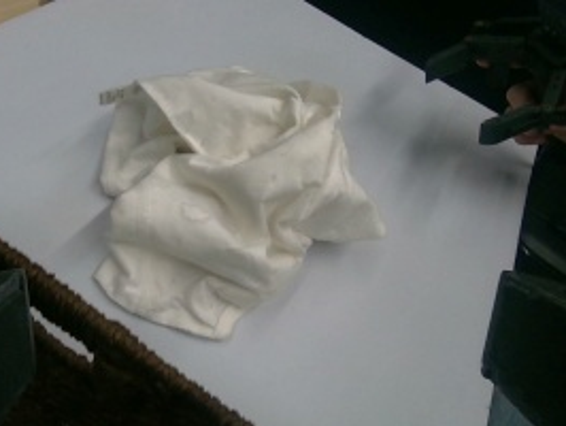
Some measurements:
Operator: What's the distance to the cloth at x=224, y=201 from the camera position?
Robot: approximately 28.7 cm
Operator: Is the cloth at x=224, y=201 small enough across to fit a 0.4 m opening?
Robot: yes
